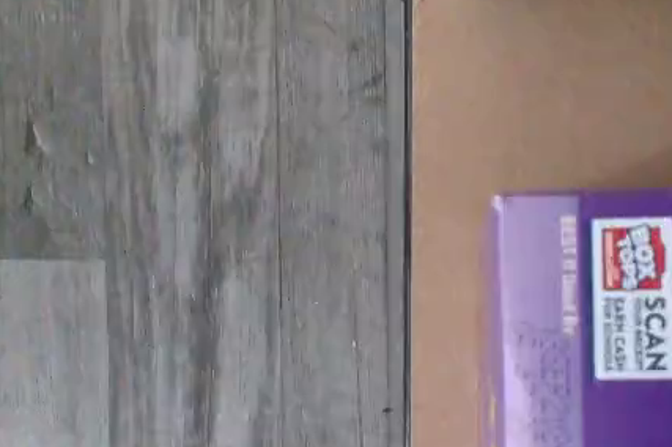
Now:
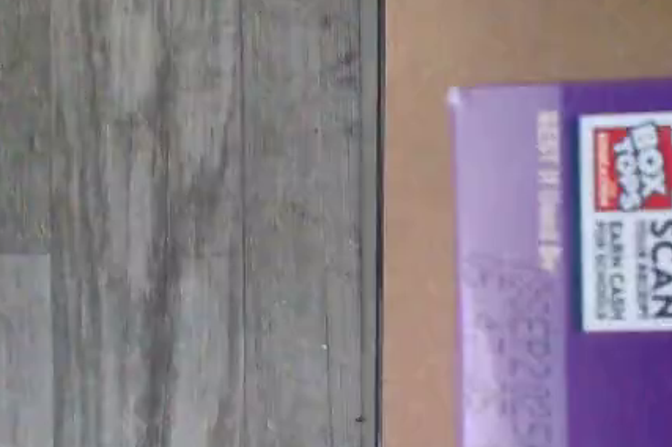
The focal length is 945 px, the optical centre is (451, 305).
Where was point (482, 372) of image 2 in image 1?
[519, 409]
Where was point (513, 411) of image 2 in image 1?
[543, 438]
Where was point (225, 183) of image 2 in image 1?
[263, 195]
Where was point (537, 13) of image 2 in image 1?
[549, 49]
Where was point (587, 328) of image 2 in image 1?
[598, 377]
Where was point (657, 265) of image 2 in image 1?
[649, 331]
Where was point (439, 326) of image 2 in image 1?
[461, 330]
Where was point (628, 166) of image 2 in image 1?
[628, 257]
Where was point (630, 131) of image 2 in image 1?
[629, 231]
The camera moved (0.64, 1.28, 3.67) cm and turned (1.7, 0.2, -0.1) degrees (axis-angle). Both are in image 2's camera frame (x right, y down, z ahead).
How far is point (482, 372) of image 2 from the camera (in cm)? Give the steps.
Same point in image 1: (519, 409)
Lens distortion: small
With the camera's turn undone = (519, 409) rotated by (-1.7, -0.2, 0.1) degrees = (516, 438)
Disparity in y = 438 - 372 = 66 px
Pixels from centre = 438 - 305 = 133 px
Depth = (focal length * move down - pixels from centre * move ahead) / disparity = (945 * 1.28 - 133 * 3.67) / 66 = (1209.6 - 488.11) / 66 = 721.49 / 66 = 10.9 cm
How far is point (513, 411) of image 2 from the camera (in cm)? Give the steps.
Same point in image 1: (543, 438)
Lens distortion: small
With the camera's turn undone = (543, 438) rotated by (-1.7, -0.2, 0.1) degrees = (540, 467)
Disparity in y = 467 - 411 = 56 px
Pixels from centre = 467 - 305 = 162 px
Depth = (focal length * move down - pixels from centre * move ahead) / disparity = (945 * 1.28 - 162 * 3.67) / 56 = (1209.6 - 594.54) / 56 = 615.06 / 56 = 11.0 cm
